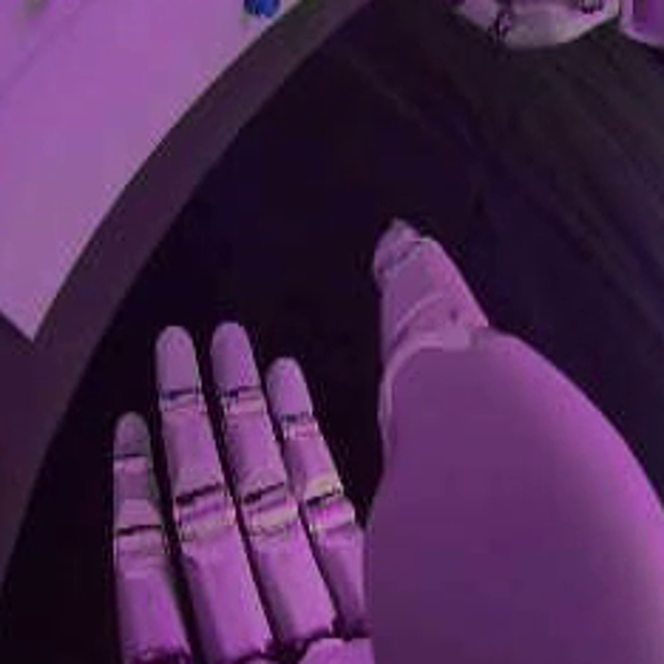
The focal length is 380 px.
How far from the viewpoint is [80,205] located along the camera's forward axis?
0.20 meters

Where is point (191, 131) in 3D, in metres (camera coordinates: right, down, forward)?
(-0.120, -0.135, 0.304)

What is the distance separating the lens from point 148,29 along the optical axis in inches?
7.31

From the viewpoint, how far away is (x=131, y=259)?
304 millimetres

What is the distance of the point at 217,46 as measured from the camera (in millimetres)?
255

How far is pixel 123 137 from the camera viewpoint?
0.21m

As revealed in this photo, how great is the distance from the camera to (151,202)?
0.30m

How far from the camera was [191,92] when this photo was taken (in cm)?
25.8

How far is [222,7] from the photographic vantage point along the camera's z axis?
23.5 cm

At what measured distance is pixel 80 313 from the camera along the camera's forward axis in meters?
0.26

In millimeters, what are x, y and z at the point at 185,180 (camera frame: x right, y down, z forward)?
(-133, -111, 333)
